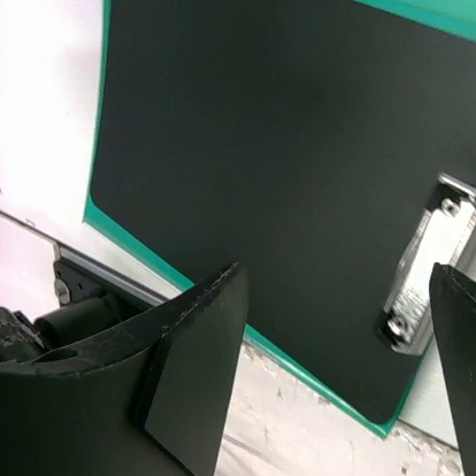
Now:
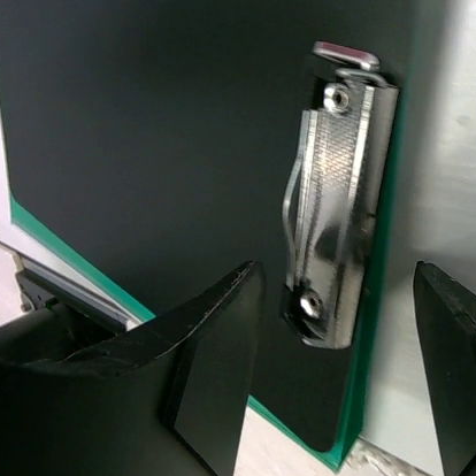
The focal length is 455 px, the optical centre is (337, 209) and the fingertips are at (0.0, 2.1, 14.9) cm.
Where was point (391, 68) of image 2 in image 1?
out of view
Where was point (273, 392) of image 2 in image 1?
[344, 382]
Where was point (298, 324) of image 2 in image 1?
[388, 336]
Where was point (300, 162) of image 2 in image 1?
[418, 240]
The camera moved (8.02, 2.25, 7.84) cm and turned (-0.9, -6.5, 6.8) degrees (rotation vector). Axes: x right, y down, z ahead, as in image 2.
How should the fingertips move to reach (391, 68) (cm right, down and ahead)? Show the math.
Same point in image 1: out of view, so can't triangulate
Depth by eye ~ 13.2 cm
Right of the camera = (x - centre x) * depth / focal length = (391 - 337) * 13.2 / 455 = 1.6 cm
Down from the camera = (y - centre y) * depth / focal length = (68 - 209) * 13.2 / 455 = -4.1 cm
Offset = (right, down, depth) - fingertips = (1.6, -4.1, 13.2) - (0.0, 2.1, 14.9) = (1.6, -6.2, -1.7) cm
If I closed now, would that point be between the fingertips? no
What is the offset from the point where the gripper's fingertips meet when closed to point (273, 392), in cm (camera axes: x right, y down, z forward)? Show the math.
Same point in image 1: (344, 382)
Lens distortion: small
Without the rotation = (344, 382) rotated by (0.9, 6.5, -6.8) degrees = (416, 371)
Parallax in x = 416 - 273 = 143 px
Pixels from centre = 416 - 337 = 79 px
Depth = (focal length * move right - pixels from centre * move ahead) / parallax = (455 * 8.02 - 79 * 7.84) / 143 = (3649.1 - 619.36) / 143 = 3029.74 / 143 = 21.2 cm
Right of the camera = (x - centre x) * depth / focal length = (273 - 337) * 21.2 / 455 = -3.0 cm
Down from the camera = (y - centre y) * depth / focal length = (392 - 209) * 21.2 / 455 = 8.5 cm
Offset = (right, down, depth) - fingertips = (-3.0, 8.5, 21.2) - (0.0, 2.1, 14.9) = (-3.0, 6.4, 6.3) cm
If I closed now, would that point be between the fingertips? no
